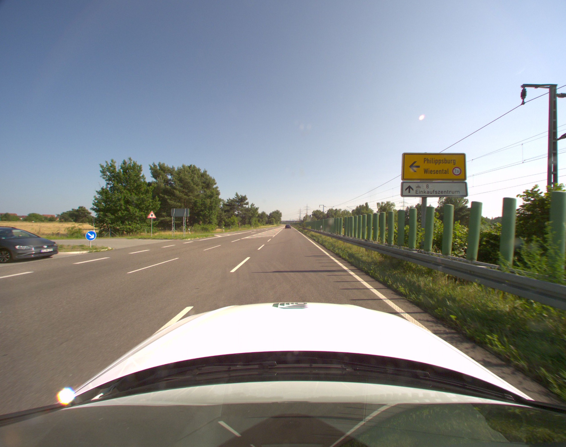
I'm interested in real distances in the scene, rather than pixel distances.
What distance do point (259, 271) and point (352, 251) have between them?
223 inches

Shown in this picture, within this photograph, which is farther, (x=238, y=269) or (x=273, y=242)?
(x=273, y=242)

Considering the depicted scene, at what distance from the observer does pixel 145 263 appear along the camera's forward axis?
28.5 feet

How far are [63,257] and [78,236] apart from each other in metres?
20.5

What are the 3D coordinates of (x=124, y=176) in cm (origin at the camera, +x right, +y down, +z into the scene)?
(-2253, -631, 2938)

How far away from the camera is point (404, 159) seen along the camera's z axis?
696cm

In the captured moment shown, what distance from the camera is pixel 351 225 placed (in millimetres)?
12432

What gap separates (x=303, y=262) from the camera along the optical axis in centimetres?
847

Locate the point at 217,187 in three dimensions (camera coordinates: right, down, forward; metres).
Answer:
(-19.01, -9.46, 57.91)

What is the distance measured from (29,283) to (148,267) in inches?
110

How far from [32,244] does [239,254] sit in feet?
30.2

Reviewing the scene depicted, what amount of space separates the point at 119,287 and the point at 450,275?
7829 mm

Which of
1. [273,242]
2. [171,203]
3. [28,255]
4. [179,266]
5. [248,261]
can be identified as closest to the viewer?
[179,266]

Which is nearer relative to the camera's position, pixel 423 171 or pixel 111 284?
pixel 111 284

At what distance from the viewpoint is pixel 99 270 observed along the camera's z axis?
7.44 m

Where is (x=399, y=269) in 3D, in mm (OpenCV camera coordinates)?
(3361, 1398, 6314)

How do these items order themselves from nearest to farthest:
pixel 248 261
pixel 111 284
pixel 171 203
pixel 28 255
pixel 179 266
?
pixel 111 284 < pixel 179 266 < pixel 248 261 < pixel 28 255 < pixel 171 203

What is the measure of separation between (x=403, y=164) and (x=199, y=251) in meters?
11.1

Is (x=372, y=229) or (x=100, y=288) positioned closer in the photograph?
(x=100, y=288)

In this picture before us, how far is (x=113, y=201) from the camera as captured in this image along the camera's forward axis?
28594mm

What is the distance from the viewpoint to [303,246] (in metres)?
13.9

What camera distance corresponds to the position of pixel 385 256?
25.8 ft

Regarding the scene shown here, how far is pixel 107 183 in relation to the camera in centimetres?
2952
